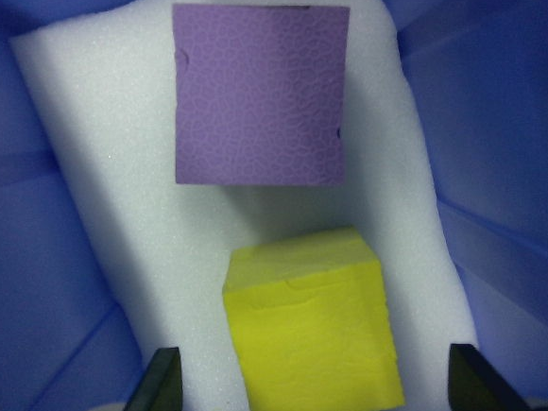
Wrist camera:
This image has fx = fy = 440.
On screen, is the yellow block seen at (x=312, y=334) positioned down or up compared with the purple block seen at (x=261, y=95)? Down.
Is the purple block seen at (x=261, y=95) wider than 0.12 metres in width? No.
